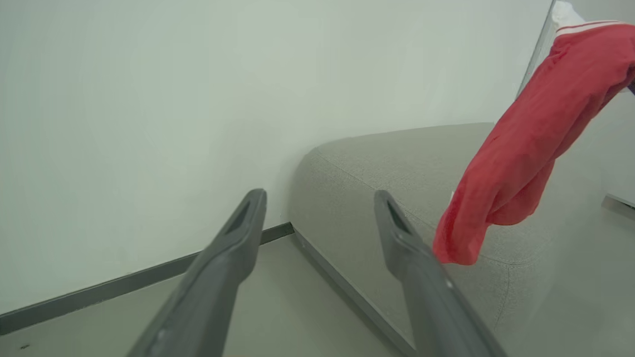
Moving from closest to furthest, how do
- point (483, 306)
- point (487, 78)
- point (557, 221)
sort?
point (483, 306)
point (557, 221)
point (487, 78)

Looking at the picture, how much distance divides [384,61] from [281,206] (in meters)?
0.519

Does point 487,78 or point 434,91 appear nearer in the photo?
point 434,91

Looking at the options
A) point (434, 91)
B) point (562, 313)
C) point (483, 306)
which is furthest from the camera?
point (434, 91)

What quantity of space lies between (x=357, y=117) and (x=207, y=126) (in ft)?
1.454

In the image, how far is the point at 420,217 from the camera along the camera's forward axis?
0.463m

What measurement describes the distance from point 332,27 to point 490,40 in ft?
2.716

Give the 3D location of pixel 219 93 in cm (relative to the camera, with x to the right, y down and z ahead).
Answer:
(-20.4, -17.6, 56.5)

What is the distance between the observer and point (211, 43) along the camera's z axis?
51.7cm

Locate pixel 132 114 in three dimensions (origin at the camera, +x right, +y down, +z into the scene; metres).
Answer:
(-0.336, -0.117, 0.487)

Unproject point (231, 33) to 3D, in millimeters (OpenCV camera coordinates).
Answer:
(-167, -283, 532)

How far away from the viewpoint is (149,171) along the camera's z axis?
54.5 cm

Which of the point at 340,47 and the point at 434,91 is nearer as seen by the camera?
the point at 340,47

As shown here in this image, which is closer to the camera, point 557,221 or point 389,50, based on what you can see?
point 557,221

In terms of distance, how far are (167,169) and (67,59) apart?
24.2 cm

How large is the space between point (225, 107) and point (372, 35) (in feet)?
1.433

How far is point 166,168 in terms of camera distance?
22.18 inches

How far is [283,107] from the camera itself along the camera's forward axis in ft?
2.189

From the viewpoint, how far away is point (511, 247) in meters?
0.408

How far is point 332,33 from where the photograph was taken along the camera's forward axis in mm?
660

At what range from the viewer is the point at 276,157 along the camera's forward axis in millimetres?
722

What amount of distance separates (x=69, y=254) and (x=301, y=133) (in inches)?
22.58

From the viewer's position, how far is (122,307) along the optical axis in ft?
1.884
